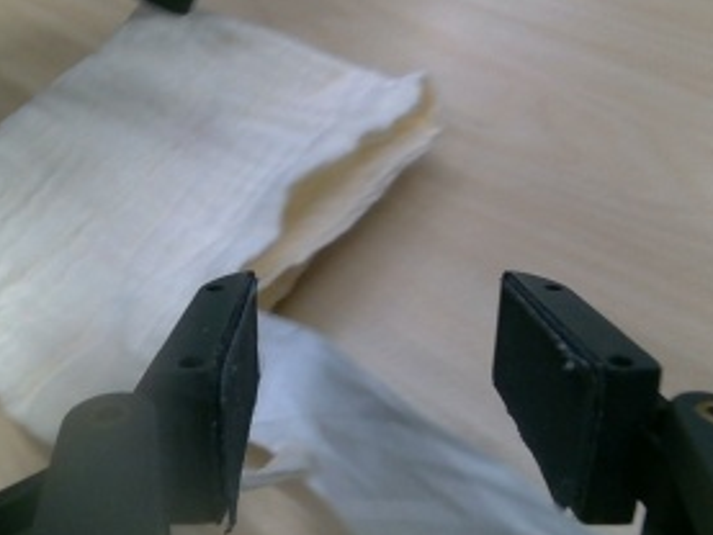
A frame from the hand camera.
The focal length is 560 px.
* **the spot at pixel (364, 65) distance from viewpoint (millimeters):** 221
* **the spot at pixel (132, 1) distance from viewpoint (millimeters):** 272
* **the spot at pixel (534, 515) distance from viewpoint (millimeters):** 124
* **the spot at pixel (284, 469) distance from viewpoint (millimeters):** 136
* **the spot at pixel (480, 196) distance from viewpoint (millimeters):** 177
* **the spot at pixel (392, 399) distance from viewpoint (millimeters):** 143
